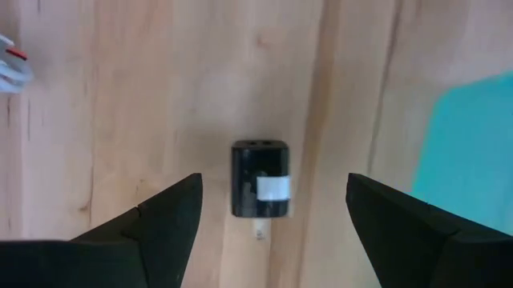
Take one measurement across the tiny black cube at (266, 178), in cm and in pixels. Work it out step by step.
Real size ≈ 3.1 cm
Edges: (232, 178), (289, 178)
Size in pixels = 289 − 232 = 57 px
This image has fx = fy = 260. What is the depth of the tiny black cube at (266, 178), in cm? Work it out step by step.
Depth = focal length × real size ÷ size in pixels = 260 × 3.1 ÷ 57 = 14.1 cm
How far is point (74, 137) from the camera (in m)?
0.16
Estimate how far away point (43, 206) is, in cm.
16.7
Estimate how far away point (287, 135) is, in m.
0.16
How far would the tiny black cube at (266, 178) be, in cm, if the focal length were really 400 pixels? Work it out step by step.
Depth = focal length × real size ÷ size in pixels = 400 × 3.1 ÷ 57 = 21.8 cm
